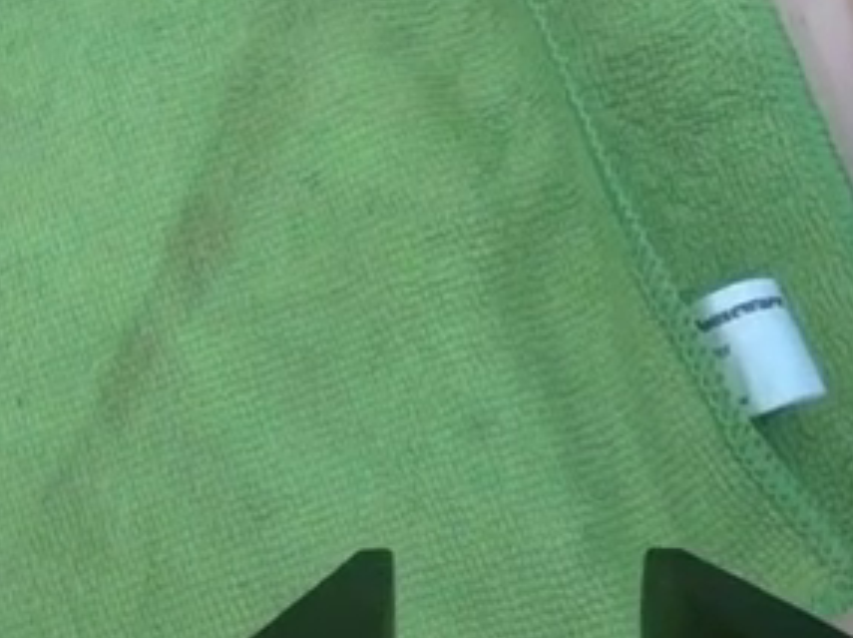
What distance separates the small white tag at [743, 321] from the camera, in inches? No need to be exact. 6 inches
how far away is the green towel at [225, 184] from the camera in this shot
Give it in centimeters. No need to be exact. 19 centimeters
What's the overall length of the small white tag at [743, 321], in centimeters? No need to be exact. 2 centimeters
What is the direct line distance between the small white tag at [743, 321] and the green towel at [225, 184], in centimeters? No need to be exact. 10 centimeters
